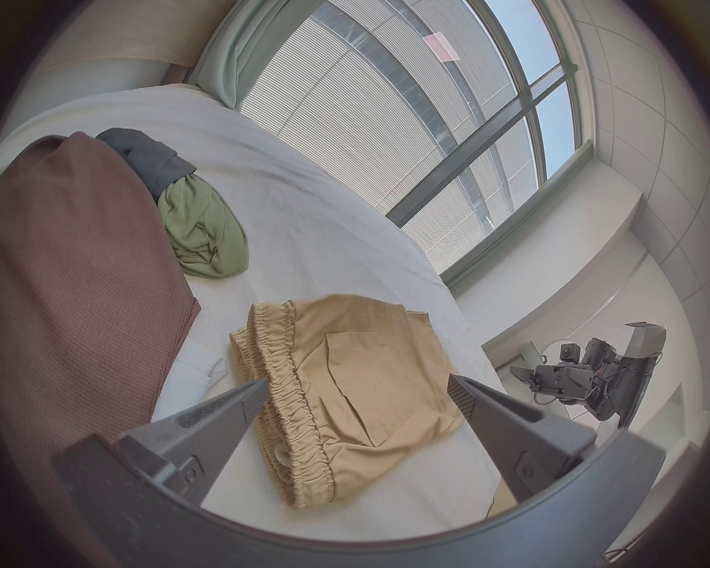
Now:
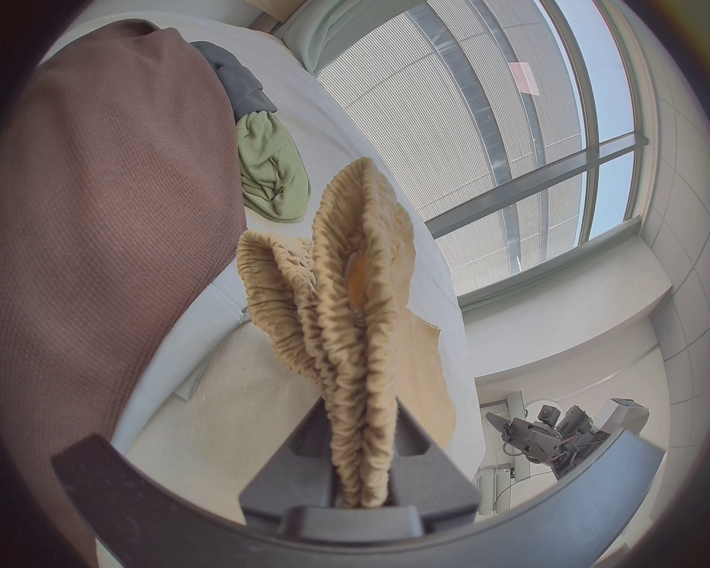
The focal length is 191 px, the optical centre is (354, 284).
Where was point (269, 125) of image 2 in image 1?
[188, 192]
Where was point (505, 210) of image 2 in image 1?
[460, 177]
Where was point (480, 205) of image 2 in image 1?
[435, 180]
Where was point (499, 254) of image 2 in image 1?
[469, 220]
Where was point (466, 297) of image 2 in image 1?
[449, 271]
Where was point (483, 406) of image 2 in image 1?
[499, 368]
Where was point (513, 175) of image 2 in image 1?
[458, 142]
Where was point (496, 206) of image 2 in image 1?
[449, 176]
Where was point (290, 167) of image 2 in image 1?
[217, 225]
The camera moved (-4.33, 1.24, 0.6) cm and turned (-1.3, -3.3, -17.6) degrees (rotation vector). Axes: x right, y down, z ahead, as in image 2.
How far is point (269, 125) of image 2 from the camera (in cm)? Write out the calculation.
In image 1: (188, 192)
Lens distortion: too large to triangulate
Estimated depth ≈ 15.6 cm
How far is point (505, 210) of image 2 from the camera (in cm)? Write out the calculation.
In image 1: (460, 177)
Lens distortion: too large to triangulate
Estimated depth ≈ 120.4 cm
